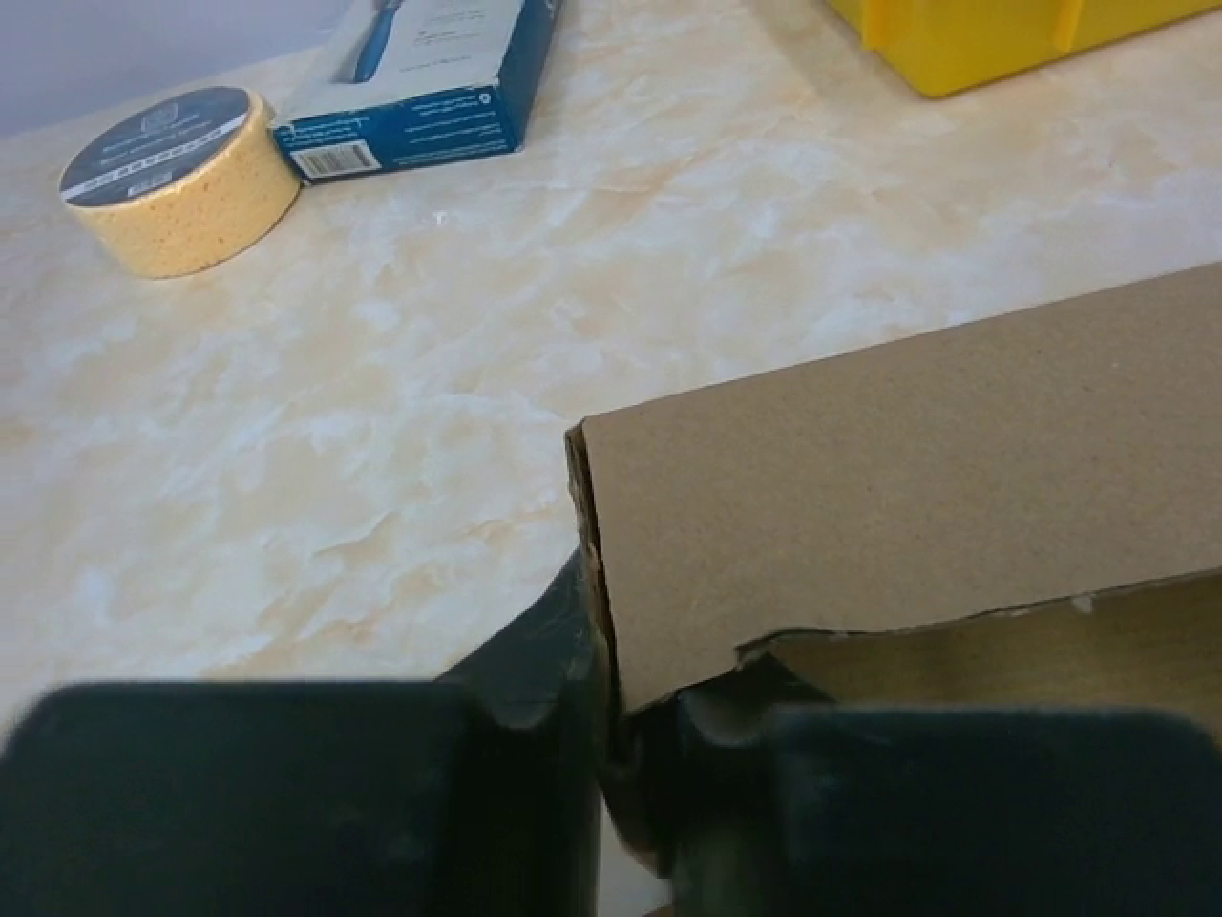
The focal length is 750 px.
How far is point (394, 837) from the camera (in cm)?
3.7
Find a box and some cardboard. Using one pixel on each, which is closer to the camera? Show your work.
Box: pixel (447, 96), depth ≈ 32.2 cm
Cardboard: pixel (1024, 459), depth ≈ 9.3 cm
Compare the depths: 9.3 < 32.2
Closer: cardboard
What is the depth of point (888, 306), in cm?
23.6
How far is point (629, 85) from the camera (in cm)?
35.7
